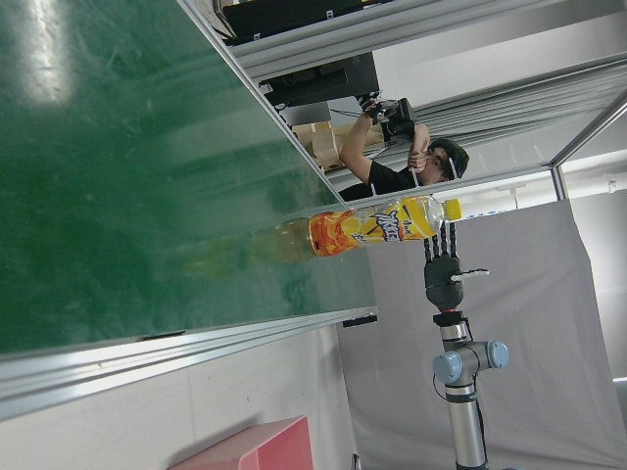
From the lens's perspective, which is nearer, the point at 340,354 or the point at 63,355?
the point at 63,355

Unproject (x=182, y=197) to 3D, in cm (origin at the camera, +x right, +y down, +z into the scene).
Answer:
(-8.1, -2.3, 27.7)

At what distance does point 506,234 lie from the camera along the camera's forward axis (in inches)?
65.66

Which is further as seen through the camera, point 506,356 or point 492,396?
point 492,396

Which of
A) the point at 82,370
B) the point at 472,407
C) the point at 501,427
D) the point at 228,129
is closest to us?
the point at 82,370

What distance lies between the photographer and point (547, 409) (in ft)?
5.110

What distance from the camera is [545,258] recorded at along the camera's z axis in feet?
5.319

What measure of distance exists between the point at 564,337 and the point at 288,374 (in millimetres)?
1054

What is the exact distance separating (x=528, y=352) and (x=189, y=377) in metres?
1.345

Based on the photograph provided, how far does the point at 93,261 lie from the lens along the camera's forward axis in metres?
0.188

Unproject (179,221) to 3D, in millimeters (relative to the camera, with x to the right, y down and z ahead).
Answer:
(-80, -8, 269)

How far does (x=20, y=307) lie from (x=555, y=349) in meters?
1.747

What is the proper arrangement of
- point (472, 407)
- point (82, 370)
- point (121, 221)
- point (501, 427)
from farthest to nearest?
point (501, 427) → point (472, 407) → point (121, 221) → point (82, 370)

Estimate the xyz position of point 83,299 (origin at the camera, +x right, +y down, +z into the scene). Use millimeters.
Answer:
(-92, 26, 179)

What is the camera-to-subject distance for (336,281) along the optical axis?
0.835 meters

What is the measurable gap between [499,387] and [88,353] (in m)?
1.683

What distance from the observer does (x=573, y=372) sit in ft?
5.096

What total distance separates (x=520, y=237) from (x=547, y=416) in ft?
2.059

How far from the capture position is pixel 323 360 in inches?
57.75

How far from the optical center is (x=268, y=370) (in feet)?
3.171

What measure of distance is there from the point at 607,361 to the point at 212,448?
57.47 inches

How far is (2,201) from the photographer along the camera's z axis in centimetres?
15.1
